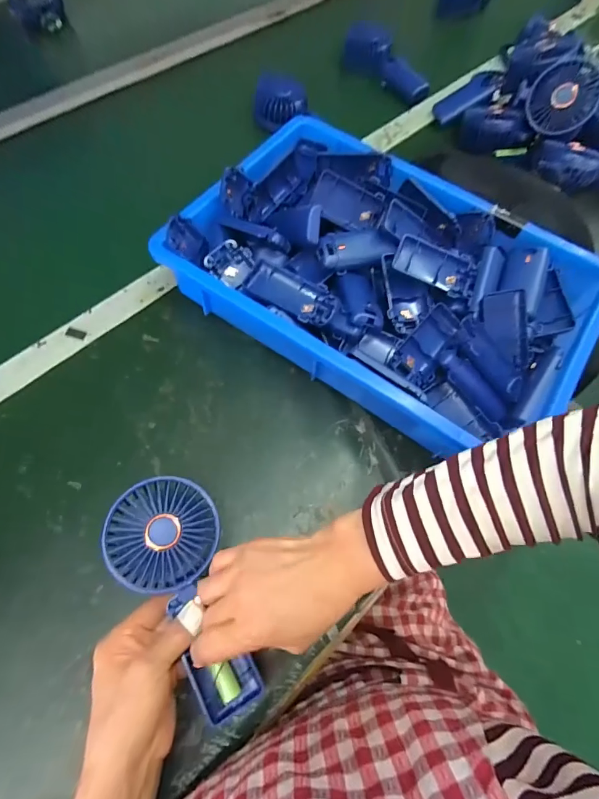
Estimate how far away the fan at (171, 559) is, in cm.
31.8
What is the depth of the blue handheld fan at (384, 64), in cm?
71.6
